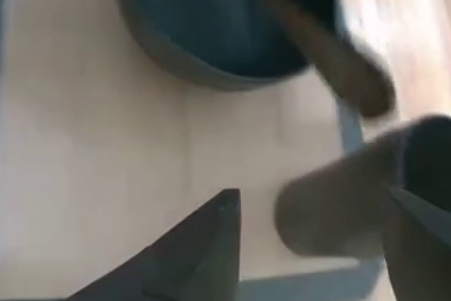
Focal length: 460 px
Q1. Please check if the fingers are aligned to the black bowl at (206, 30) within 0.02 meters. True or false?
A1. false

Q2. Forward gap along the tool axis between gripper tips and the black bowl (metres)?
A2. Still 0.241 meters.

